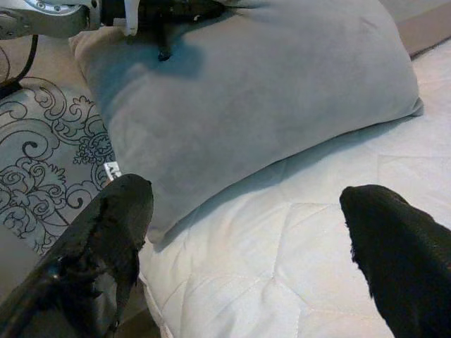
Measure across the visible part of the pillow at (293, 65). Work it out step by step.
True size ~ 35.3 cm
Edge pixels: (111, 141), (395, 24)
Size in the image = sqrt((395 - 111)**2 + (141 - 24)**2) = 307 px
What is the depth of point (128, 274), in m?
0.074
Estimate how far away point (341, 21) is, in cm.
32.5
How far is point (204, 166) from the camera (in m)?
0.287
